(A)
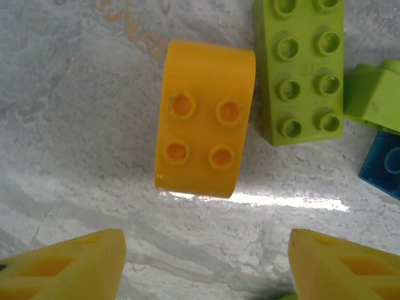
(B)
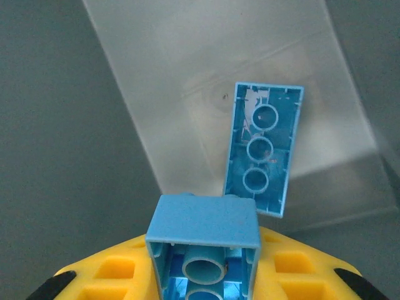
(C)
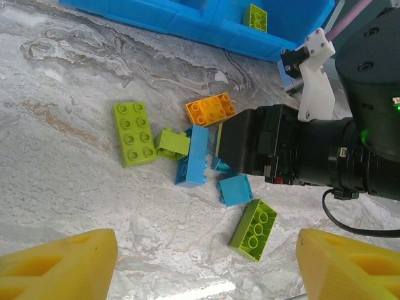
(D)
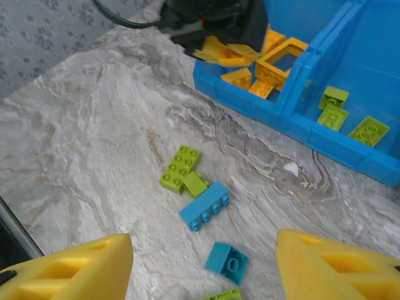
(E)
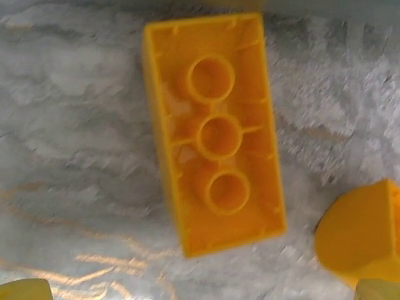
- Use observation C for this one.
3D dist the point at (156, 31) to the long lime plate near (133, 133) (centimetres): 15
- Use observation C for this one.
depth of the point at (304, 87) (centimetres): 21
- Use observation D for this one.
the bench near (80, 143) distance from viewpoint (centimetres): 40
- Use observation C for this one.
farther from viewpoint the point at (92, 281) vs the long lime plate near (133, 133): long lime plate near (133, 133)
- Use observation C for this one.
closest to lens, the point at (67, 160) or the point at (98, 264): point at (98, 264)
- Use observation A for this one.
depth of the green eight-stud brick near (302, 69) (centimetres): 10
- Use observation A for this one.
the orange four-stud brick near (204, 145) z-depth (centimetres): 9
